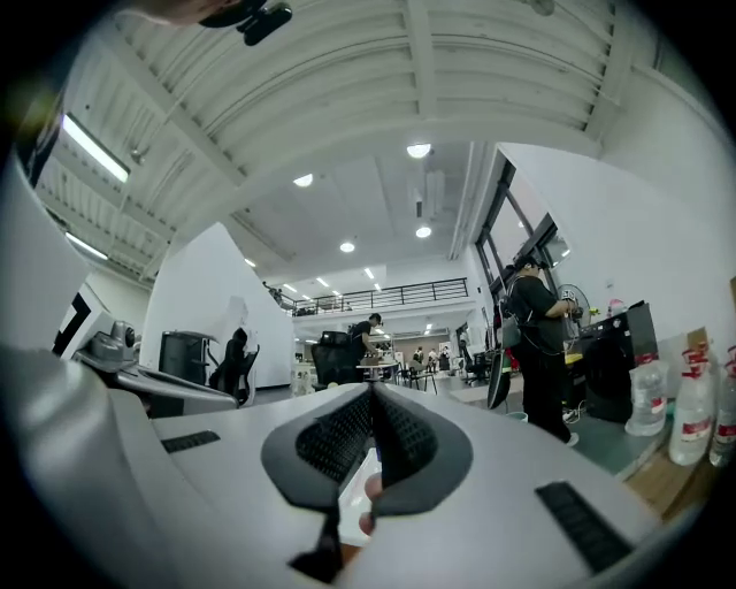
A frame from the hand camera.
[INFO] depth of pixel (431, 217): 572.5 centimetres
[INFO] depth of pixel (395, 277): 742.7 centimetres
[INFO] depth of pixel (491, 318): 470.9 centimetres
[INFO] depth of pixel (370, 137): 109.4 centimetres
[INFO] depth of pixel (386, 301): 713.4 centimetres
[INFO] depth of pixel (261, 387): 357.6 centimetres
